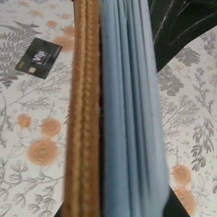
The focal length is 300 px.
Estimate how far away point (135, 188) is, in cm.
6.4
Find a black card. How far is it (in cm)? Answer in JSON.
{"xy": [39, 57], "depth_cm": 51.5}
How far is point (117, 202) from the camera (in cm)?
6.1
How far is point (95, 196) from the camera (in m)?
0.06
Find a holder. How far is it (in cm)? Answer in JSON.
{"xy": [84, 117], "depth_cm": 6.8}
